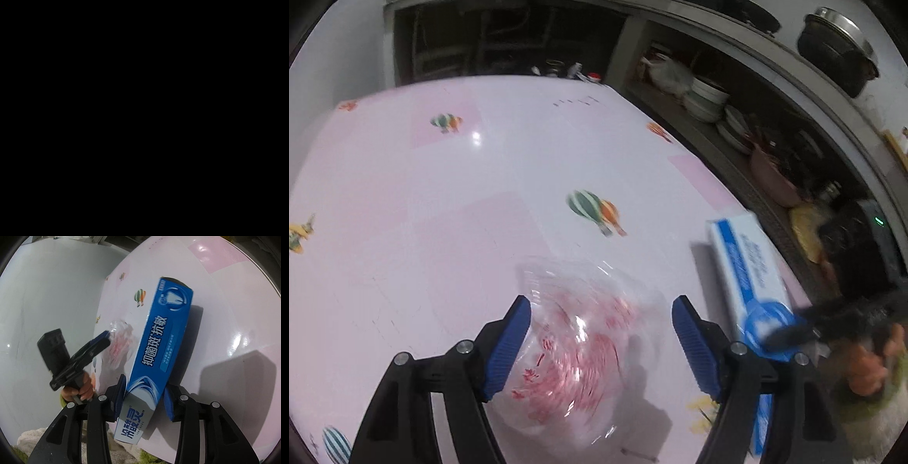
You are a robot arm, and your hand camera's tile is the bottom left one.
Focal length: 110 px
nearer to lens (the bag seen at (x=121, y=344) / the spot at (x=212, y=384))	spot at (x=212, y=384)
less depth (the blue toothpaste box seen at (x=163, y=334) vs the spot at (x=90, y=280))	blue toothpaste box seen at (x=163, y=334)
range to the spot at (x=228, y=315) (centimeters)	7.2
the spot at (x=163, y=367) range from camera (centimeters)	8.7
range to the spot at (x=182, y=313) (centimeters)	7.9
